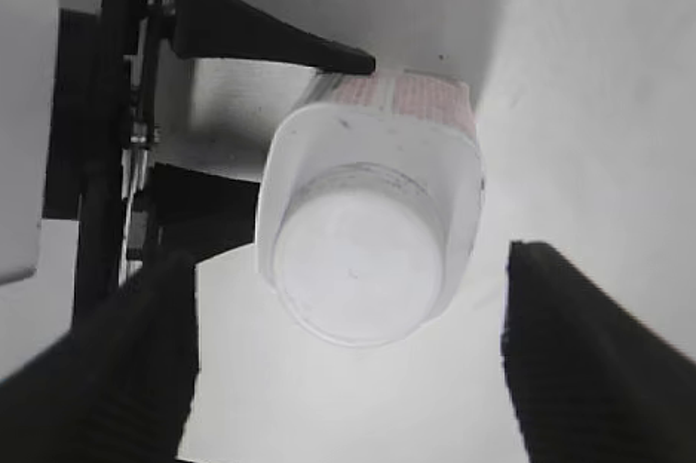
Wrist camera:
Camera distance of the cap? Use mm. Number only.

161

